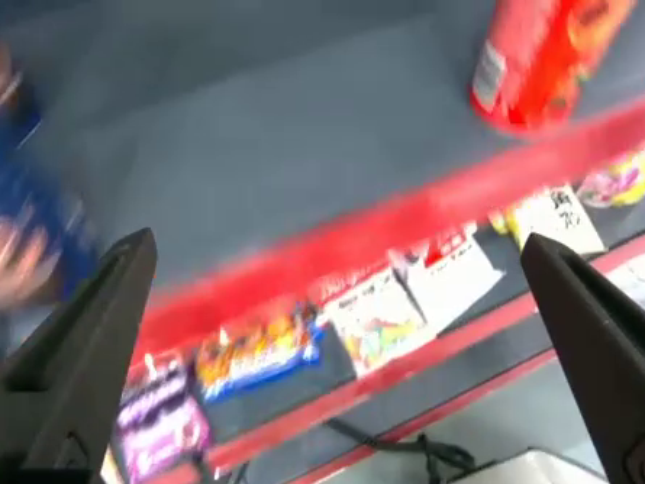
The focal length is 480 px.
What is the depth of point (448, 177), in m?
0.29
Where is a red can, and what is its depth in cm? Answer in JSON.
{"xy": [550, 36], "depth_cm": 24.8}
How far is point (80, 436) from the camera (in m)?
0.08
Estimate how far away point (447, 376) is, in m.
1.04
